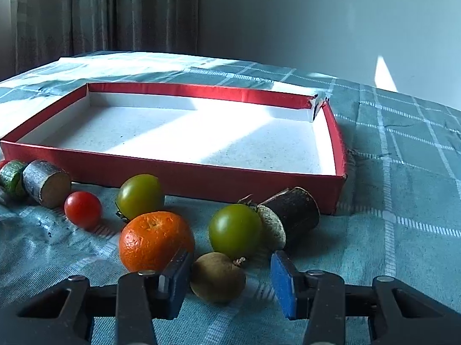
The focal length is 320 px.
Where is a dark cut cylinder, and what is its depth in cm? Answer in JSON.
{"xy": [289, 214], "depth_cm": 19.5}
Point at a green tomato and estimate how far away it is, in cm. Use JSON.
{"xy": [234, 229], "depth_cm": 18.6}
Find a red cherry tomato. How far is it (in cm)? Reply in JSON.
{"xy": [81, 204], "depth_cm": 20.3}
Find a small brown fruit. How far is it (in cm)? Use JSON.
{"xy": [218, 279], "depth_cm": 14.4}
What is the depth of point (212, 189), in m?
0.24
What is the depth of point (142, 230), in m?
0.17
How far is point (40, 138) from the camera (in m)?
0.31
